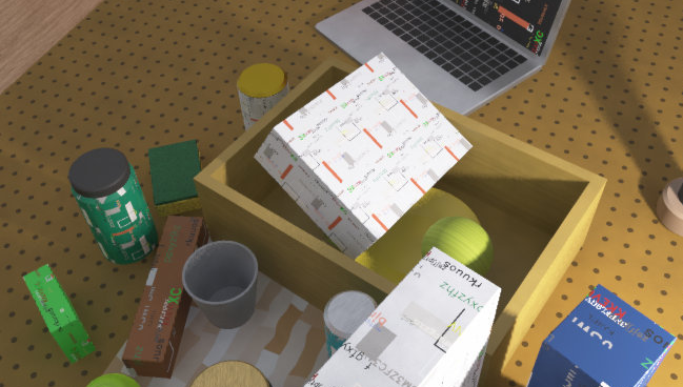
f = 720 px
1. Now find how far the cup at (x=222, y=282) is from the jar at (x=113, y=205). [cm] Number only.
15.5
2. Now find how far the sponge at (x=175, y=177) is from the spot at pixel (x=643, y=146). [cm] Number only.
63.2
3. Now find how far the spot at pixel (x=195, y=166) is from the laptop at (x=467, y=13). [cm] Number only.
51.9
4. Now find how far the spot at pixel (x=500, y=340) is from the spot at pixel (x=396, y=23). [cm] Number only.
63.9
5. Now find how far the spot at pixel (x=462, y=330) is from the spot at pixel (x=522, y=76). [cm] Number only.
65.0
